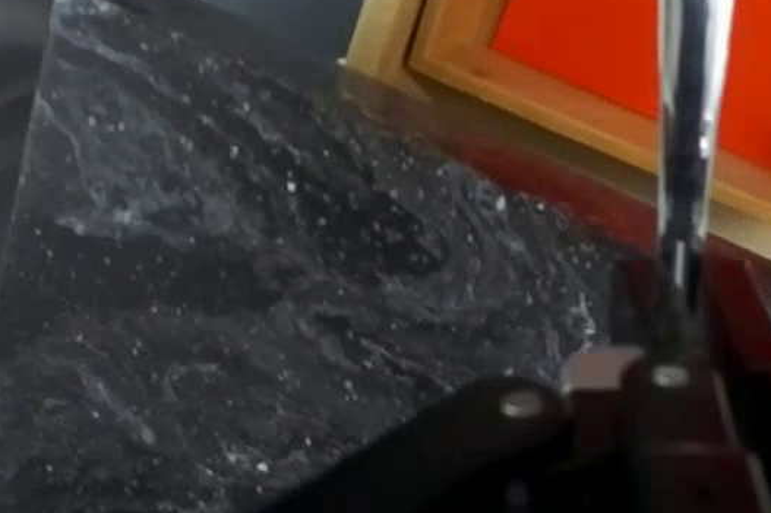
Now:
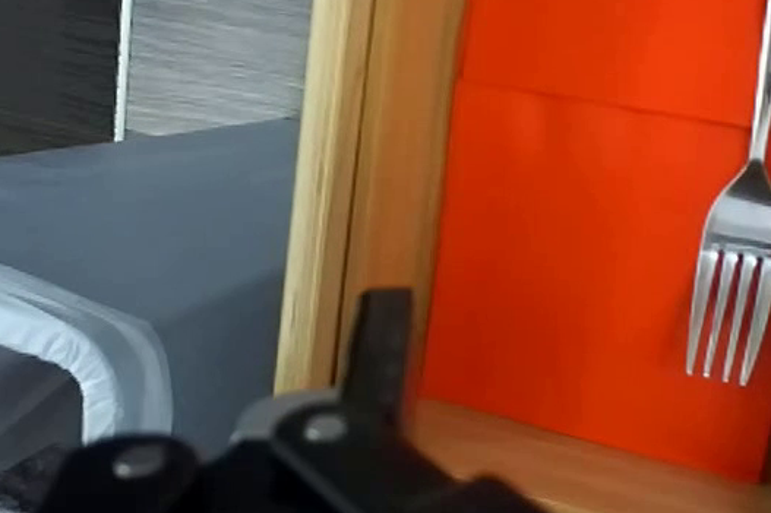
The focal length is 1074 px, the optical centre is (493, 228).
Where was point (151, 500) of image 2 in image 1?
on the gripper
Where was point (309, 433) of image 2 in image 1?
on the gripper
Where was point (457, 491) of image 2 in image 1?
on the gripper
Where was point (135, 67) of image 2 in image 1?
out of view
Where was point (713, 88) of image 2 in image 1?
out of view
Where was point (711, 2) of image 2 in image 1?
out of view
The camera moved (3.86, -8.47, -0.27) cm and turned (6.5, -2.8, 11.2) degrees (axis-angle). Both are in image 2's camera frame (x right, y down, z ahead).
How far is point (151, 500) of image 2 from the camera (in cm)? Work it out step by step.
Match in image 1: it moves with the camera, so can't triangulate
Estimated depth ≈ 10.2 cm
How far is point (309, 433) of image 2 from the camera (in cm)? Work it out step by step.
Match in image 1: it moves with the camera, so can't triangulate
Estimated depth ≈ 11.4 cm
